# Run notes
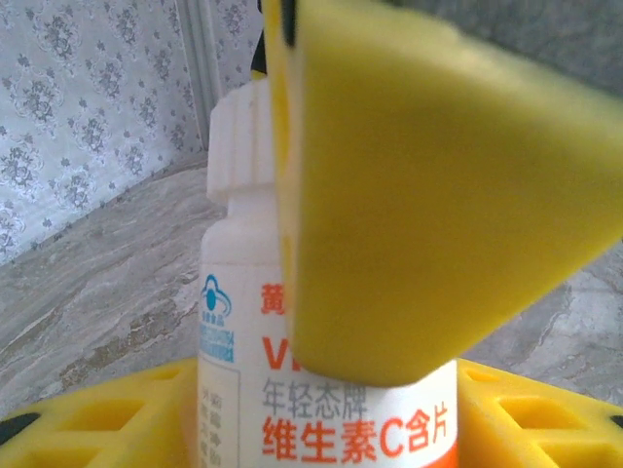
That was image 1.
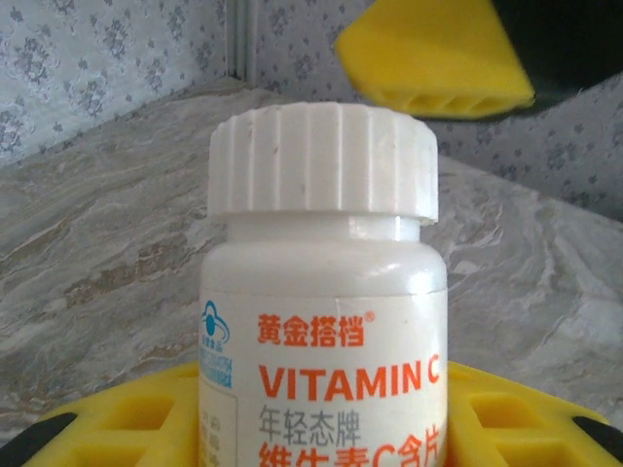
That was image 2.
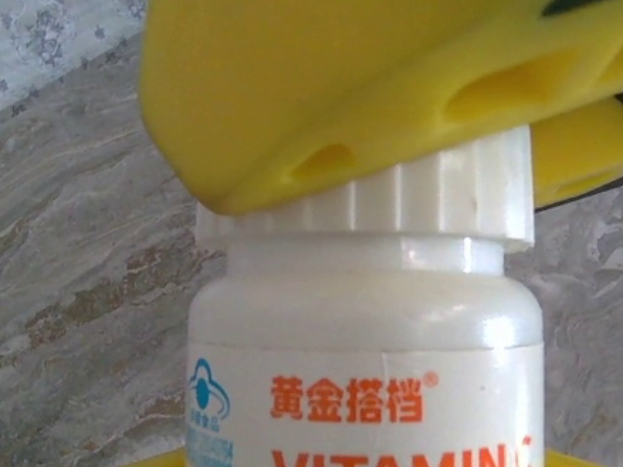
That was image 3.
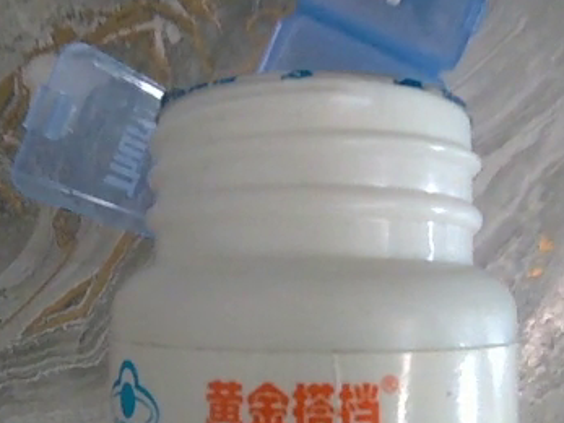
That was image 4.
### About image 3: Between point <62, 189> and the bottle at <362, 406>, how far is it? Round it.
Somewhere around 44 centimetres.

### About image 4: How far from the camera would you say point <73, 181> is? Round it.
12 centimetres or so.

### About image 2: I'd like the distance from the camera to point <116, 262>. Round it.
Roughly 36 centimetres.

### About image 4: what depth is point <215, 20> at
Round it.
It's roughly 16 centimetres from the lens.

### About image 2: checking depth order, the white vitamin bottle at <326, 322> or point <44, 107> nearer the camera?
The white vitamin bottle at <326, 322> is nearer.

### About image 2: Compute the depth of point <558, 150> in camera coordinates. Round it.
Point <558, 150> sits about 59 centimetres away.

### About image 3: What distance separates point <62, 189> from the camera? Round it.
Depth: 44 centimetres.

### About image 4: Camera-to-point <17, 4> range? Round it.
The depth is 16 centimetres.

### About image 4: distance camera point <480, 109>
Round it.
The depth is 16 centimetres.

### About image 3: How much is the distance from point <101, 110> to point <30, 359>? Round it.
Best guess: 26 centimetres.

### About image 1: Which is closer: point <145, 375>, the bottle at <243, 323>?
The bottle at <243, 323>, it seems.

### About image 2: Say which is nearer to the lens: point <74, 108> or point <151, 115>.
Should be point <74, 108>.

